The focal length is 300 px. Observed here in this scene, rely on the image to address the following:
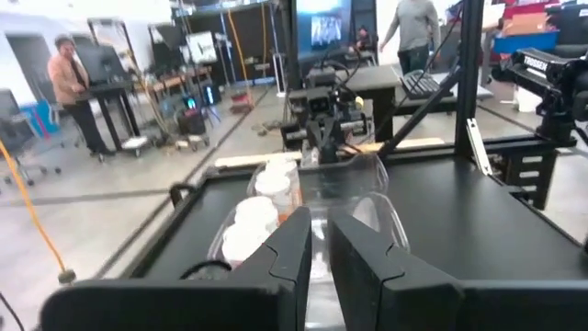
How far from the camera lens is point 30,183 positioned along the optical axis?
379.6 centimetres

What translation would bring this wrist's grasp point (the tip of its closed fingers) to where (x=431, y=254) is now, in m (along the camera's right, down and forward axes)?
(0.207, 0.119, 0.366)

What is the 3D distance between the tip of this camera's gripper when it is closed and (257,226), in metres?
0.309

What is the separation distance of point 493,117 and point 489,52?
3.231 ft

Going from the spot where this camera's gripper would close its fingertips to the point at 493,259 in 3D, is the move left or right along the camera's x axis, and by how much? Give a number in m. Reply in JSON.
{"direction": "right", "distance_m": 0.288}

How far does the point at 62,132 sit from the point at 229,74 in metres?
2.951

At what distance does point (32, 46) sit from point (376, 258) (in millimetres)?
6037

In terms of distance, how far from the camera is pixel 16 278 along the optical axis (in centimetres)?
208.1

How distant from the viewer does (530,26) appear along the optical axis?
131.30 inches

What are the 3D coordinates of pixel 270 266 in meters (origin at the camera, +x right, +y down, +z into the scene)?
(-0.005, 0.021, 0.062)

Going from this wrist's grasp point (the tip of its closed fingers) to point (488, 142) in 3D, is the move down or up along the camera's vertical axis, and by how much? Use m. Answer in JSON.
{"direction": "up", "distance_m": 0.092}

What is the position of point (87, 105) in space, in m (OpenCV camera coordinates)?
(-2.766, -0.832, 3.902)

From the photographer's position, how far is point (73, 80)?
3.562 meters

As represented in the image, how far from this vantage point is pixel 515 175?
79.8 centimetres

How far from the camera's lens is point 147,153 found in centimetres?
427.8

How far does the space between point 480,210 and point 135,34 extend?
190.69 inches

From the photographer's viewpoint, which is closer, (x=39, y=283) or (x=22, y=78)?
(x=39, y=283)

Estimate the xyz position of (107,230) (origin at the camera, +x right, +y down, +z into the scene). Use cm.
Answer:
(-160.3, 52.8, 250.8)

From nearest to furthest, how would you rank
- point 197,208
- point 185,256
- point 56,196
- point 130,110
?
1. point 185,256
2. point 197,208
3. point 56,196
4. point 130,110

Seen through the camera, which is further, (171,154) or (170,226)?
(171,154)

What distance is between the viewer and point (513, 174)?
0.797m

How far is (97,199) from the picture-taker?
10.148 feet

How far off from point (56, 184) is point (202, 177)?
3870mm

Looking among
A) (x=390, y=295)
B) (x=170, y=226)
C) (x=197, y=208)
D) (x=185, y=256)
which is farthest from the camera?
(x=197, y=208)

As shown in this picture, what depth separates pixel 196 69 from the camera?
15.294ft

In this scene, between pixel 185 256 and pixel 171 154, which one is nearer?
pixel 185 256

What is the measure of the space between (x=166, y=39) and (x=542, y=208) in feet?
15.632
